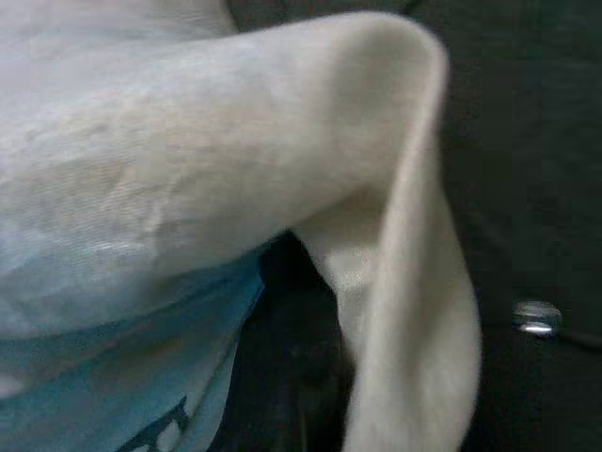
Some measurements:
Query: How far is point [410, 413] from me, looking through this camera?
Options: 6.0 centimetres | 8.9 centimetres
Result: 6.0 centimetres
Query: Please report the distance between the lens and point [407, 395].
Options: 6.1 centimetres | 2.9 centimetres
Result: 6.1 centimetres
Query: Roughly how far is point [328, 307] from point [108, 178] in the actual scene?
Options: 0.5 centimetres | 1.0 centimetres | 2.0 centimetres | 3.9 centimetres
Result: 3.9 centimetres
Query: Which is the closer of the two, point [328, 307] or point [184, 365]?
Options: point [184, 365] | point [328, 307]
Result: point [328, 307]
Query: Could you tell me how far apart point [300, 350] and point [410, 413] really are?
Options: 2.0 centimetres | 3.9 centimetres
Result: 2.0 centimetres
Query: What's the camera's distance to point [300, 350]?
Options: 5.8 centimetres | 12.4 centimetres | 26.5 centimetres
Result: 5.8 centimetres
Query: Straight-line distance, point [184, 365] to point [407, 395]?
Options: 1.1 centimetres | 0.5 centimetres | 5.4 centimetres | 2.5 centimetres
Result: 5.4 centimetres
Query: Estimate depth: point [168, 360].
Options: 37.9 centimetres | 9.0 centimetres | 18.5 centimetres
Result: 9.0 centimetres
